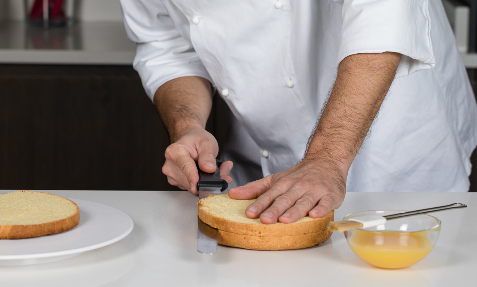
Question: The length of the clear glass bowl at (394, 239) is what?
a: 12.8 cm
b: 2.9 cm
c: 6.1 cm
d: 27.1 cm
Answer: a: 12.8 cm

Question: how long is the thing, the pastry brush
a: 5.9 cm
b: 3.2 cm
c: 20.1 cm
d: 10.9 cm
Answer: c: 20.1 cm

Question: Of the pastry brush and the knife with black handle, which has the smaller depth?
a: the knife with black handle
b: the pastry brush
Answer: b: the pastry brush

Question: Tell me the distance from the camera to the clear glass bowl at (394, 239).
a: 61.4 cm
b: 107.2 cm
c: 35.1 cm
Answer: b: 107.2 cm

